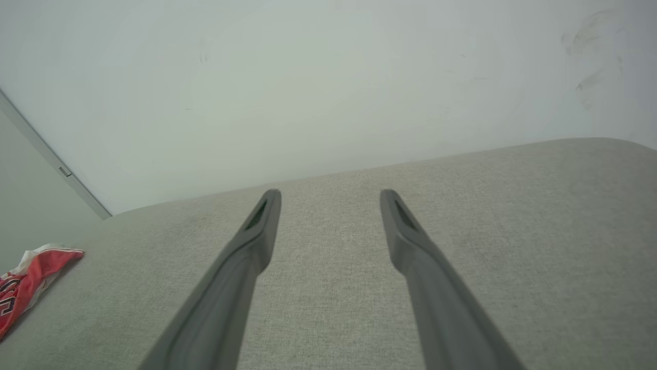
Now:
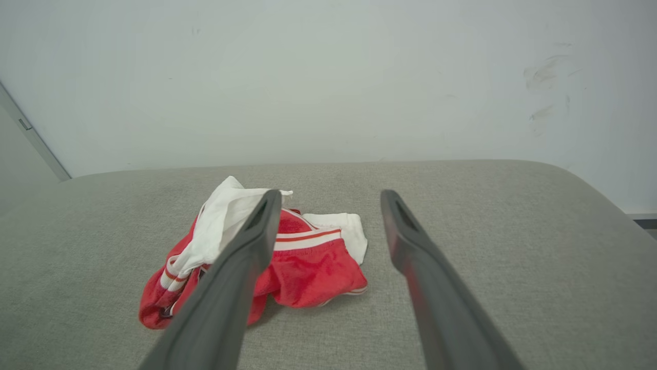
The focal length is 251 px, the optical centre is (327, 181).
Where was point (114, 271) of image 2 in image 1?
[141, 313]
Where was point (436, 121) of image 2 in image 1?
[465, 109]
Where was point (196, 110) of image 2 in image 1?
[215, 136]
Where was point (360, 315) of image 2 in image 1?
[408, 354]
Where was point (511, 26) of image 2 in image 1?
out of view
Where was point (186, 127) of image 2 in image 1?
[208, 154]
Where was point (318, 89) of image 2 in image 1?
[332, 95]
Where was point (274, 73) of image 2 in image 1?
[285, 87]
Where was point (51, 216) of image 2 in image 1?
[88, 258]
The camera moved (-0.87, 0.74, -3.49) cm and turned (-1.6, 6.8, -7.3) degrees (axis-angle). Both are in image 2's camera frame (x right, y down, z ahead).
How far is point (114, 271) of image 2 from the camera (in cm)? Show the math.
In image 1: (141, 313)
Lens distortion: too large to triangulate
Depth by eye ≈ 29.4 cm
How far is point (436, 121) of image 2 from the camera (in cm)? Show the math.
In image 1: (465, 109)
Lens distortion: small
With the camera's turn undone = (465, 109) rotated by (1.6, -6.8, 7.3) degrees = (437, 121)
Parallax in x = 437 − 436 = 1 px, too small to triangulate
Depth by eye ≈ 58.5 cm
